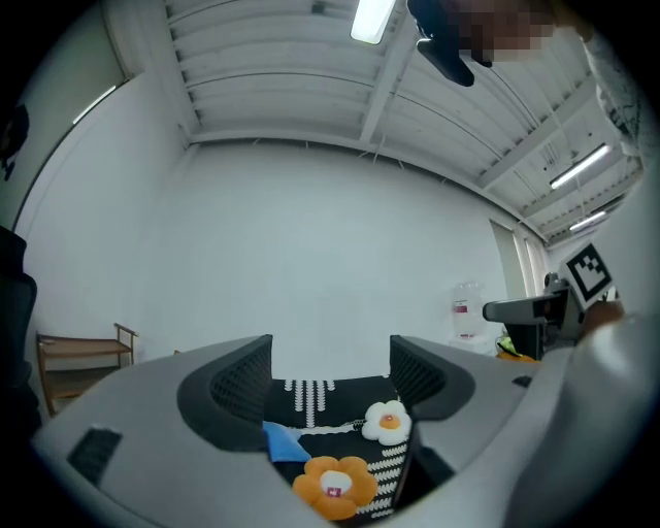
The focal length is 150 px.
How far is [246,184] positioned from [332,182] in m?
0.767

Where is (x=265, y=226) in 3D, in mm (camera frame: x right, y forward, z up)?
(-505, 1101, 283)

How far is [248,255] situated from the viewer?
1.020 m

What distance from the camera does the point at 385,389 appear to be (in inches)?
33.35

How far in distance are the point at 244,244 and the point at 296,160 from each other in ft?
3.191

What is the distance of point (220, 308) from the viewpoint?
34.89 inches

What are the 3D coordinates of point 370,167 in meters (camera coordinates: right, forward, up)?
(0.406, 1.483, 1.031)

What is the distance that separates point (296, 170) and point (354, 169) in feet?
1.887

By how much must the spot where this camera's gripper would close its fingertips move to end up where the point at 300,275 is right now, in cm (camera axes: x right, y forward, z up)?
(-22.7, 93.8, -2.9)

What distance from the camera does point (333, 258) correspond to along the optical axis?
1.125 metres

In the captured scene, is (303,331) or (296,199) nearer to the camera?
(303,331)

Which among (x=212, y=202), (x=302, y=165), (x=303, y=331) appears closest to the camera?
(x=303, y=331)

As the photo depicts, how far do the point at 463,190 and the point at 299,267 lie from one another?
8.299ft

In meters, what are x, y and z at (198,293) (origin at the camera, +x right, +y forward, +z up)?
(-0.934, 0.878, -0.206)

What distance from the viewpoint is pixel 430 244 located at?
1.326m

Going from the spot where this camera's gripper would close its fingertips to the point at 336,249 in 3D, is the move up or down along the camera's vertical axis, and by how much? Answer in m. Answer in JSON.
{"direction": "up", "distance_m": 0.164}

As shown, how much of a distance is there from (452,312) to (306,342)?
127.1cm

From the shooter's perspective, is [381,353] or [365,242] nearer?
[381,353]

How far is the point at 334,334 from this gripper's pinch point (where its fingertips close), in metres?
0.961

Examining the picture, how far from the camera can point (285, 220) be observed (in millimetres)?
1144

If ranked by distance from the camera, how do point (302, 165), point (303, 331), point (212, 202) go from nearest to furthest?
point (303, 331) → point (212, 202) → point (302, 165)

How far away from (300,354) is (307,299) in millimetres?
360

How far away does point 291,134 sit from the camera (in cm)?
121.9

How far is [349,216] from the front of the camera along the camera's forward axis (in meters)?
1.252

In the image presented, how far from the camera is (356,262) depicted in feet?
3.763

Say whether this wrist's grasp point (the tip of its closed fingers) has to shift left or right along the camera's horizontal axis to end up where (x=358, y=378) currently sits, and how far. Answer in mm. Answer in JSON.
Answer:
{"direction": "right", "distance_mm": 161}

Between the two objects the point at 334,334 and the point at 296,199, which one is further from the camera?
the point at 296,199
